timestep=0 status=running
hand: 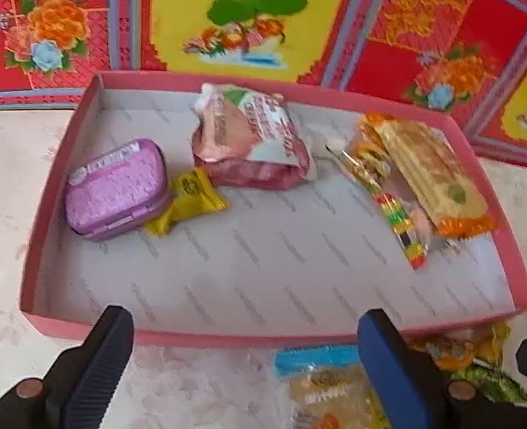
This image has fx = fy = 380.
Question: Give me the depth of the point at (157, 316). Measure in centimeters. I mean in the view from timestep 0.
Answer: 17.0 cm

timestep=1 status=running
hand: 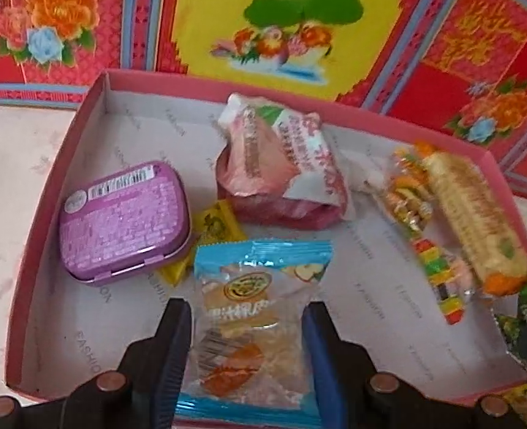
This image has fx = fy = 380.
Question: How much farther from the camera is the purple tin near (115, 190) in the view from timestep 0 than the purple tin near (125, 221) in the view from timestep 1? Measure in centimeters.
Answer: 3.2 cm

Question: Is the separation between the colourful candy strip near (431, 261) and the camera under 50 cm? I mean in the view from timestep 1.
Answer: yes

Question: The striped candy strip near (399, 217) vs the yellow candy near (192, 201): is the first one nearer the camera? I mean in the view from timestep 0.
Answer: no

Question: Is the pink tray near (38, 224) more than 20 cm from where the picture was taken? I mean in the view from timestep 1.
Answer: no

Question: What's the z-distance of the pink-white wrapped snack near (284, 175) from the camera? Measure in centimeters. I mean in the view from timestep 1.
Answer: 17.5 cm

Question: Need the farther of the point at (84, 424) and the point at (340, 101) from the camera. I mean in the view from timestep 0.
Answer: the point at (340, 101)

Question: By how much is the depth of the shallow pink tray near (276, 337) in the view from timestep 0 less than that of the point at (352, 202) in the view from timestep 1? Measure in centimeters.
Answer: 5.3 cm

